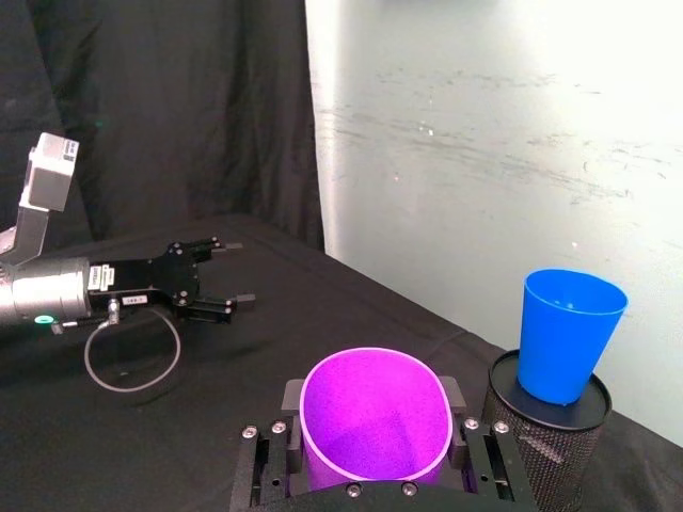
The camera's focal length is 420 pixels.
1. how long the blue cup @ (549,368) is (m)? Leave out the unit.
0.095
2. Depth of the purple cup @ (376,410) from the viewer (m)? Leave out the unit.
0.167
